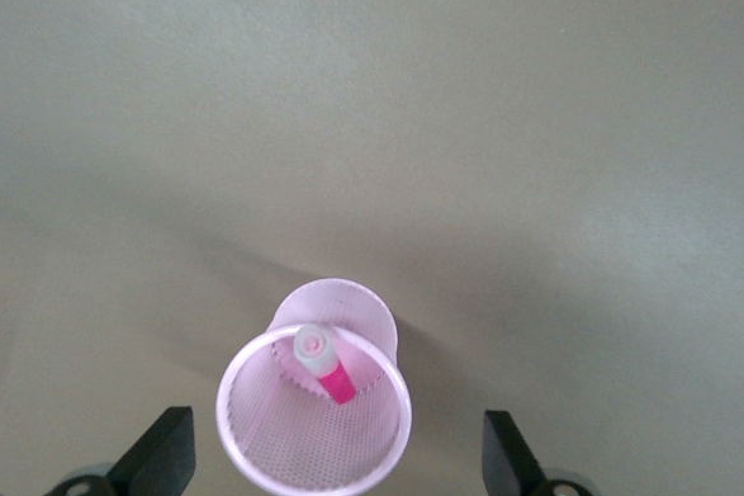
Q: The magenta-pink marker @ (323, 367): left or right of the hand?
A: left
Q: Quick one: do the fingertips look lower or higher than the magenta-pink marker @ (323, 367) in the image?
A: lower
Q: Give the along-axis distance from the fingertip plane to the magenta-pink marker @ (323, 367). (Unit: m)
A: 0.05 m
